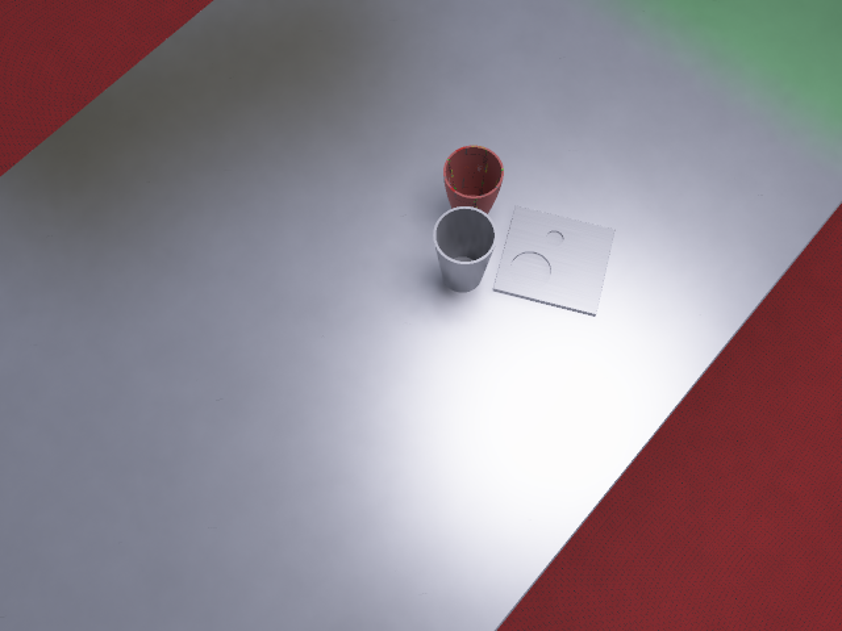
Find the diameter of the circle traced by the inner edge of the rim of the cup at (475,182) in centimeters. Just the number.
6.5
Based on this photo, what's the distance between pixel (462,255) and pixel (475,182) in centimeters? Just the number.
9.6
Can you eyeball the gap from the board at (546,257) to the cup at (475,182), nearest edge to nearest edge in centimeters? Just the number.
3.0
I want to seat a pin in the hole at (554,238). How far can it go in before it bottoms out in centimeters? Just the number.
0.4
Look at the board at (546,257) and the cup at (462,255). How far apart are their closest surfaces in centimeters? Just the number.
1.6
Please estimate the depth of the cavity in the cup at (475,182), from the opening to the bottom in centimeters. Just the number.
9.2
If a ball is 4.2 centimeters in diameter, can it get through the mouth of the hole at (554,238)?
nope
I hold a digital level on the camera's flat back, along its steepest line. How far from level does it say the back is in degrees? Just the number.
20
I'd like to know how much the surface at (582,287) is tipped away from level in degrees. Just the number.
0
